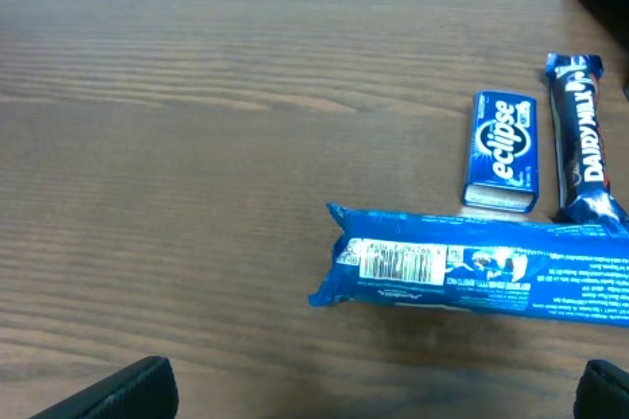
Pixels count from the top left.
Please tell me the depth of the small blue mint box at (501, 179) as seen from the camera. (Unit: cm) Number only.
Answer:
23.4
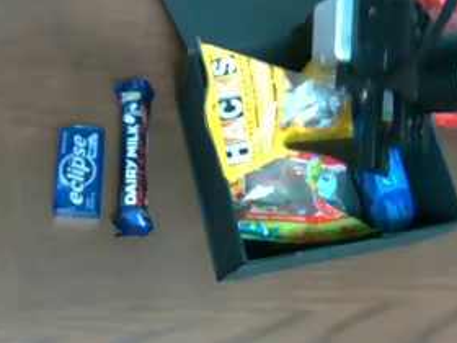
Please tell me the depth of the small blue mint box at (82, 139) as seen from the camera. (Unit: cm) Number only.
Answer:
46.2
